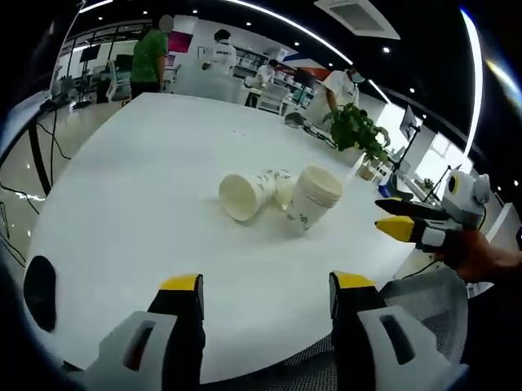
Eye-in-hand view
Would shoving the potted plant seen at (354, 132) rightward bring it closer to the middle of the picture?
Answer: no
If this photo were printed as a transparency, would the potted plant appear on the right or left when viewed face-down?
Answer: left
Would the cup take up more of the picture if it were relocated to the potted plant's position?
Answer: no
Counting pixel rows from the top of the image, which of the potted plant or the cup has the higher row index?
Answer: the cup
